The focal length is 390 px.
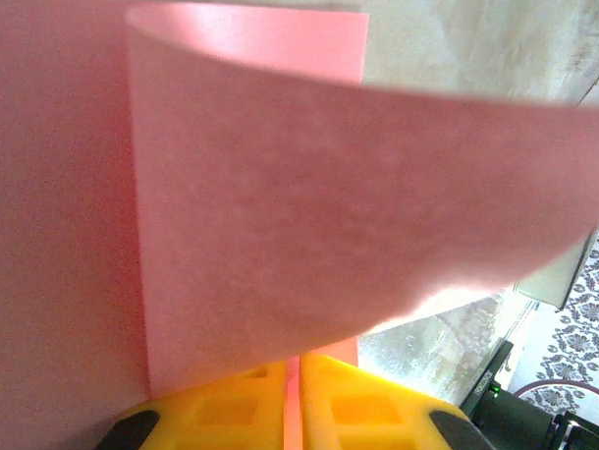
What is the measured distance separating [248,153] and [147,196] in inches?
0.66

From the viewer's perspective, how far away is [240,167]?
0.061 metres

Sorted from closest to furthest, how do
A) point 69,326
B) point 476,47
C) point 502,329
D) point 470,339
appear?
point 69,326 < point 476,47 < point 470,339 < point 502,329

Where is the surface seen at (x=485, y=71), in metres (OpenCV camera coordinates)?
(0.064, -0.053, 0.135)

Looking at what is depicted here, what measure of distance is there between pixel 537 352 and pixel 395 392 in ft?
2.403

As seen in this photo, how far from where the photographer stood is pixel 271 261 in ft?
0.232

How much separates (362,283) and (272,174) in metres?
0.032

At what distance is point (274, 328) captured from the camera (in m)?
0.078

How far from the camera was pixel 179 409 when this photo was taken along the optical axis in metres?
0.064

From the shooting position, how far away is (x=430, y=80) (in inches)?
4.20

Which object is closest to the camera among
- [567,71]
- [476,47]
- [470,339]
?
[476,47]

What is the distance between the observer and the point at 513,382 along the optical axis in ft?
2.309

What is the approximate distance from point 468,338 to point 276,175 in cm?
26.3

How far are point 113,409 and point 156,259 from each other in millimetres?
26

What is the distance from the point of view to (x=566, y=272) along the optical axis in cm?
31.9

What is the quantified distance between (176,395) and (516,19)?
0.532ft

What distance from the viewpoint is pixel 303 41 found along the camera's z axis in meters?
0.067

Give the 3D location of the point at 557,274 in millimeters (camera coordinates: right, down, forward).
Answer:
(216, 42, 325)

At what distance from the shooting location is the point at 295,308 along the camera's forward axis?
0.077 meters

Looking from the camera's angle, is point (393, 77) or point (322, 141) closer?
point (322, 141)

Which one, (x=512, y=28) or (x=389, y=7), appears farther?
(x=512, y=28)

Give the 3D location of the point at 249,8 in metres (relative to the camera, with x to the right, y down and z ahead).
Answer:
(-0.007, -0.032, 0.057)
